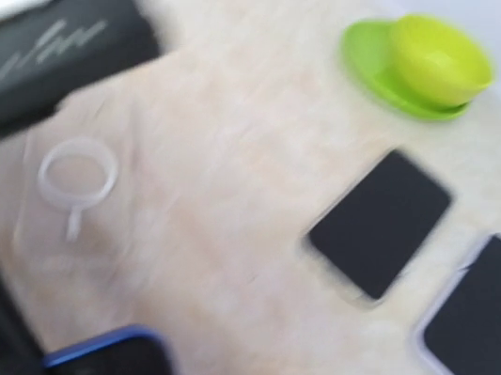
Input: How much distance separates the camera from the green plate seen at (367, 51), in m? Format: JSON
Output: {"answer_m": 0.472}
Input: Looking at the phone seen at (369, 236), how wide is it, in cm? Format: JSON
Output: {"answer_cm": 6.7}
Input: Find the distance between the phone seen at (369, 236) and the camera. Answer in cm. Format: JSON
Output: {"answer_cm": 34.3}
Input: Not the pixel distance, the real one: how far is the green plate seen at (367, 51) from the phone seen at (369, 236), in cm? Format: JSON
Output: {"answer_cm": 23.5}
